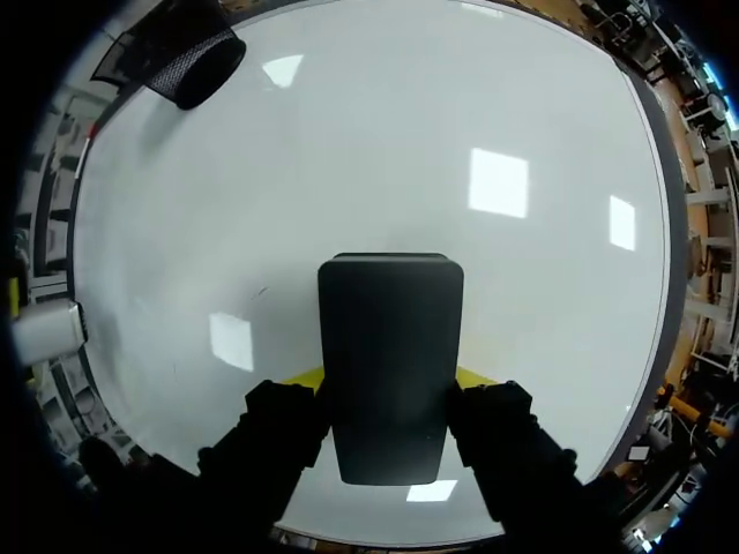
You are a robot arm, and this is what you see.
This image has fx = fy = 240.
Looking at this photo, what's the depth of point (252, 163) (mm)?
Looking through the camera, point (252, 163) is about 121 mm away.
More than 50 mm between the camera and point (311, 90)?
Yes
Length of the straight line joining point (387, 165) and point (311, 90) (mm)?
The actual distance between point (387, 165) and point (311, 90) is close to 76 mm.
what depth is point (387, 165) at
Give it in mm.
The camera sees point (387, 165) at a depth of 117 mm.
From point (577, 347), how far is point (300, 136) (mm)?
The real-world distance between point (577, 347) and point (300, 136) is approximately 219 mm.
